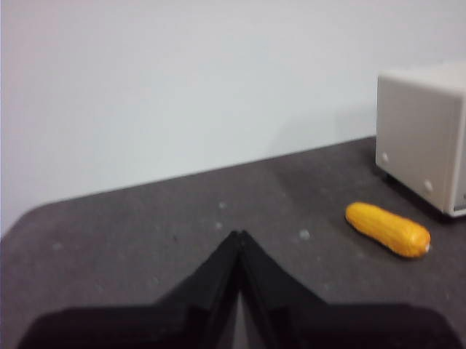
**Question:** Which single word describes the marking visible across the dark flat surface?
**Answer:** Speckled

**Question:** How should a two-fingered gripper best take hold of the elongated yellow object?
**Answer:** Grip across its narrow width

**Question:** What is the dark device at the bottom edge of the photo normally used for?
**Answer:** Grasping and holding objects

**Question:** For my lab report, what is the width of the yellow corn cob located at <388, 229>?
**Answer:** 0.044 metres.

